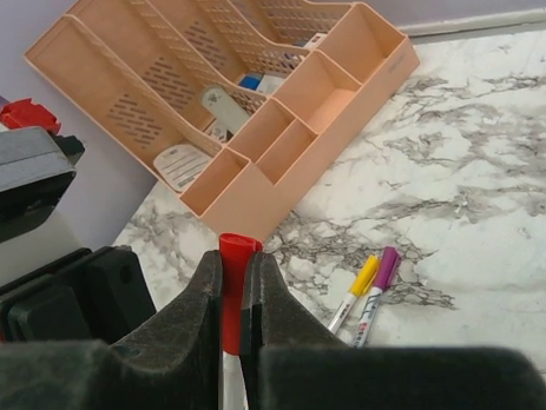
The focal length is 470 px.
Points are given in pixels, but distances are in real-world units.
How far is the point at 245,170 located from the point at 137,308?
12.01 inches

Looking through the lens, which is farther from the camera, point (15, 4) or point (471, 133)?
point (15, 4)

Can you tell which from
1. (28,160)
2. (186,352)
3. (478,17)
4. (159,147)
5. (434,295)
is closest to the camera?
(186,352)

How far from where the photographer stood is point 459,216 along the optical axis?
418 mm

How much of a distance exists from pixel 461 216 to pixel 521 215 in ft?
0.159

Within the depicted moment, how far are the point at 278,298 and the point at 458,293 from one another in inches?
12.50

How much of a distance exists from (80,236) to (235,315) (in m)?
0.696

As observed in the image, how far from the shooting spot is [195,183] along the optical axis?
538 mm

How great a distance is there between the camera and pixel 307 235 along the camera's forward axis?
0.511m

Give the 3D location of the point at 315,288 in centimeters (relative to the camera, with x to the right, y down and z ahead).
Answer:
(4.2, 8.2, 46.1)

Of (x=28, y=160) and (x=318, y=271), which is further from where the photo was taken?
(x=318, y=271)

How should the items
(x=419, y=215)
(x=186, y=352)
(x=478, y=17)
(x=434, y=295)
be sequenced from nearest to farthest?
(x=186, y=352) < (x=434, y=295) < (x=419, y=215) < (x=478, y=17)

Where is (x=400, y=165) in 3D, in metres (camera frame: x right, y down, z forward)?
(0.134, -0.042, 0.494)

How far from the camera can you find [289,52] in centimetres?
62.2

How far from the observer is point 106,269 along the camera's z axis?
0.193 metres

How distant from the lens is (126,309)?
7.76 inches

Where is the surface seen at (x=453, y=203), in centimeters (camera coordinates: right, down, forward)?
(16.6, -0.2, 43.0)

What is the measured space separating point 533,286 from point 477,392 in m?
0.365

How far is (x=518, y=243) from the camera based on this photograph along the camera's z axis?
0.373 metres

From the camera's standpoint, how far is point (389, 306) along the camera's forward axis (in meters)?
0.404

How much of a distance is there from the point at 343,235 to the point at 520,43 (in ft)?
0.932

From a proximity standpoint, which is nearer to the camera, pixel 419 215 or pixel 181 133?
pixel 419 215

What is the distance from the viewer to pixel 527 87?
461mm
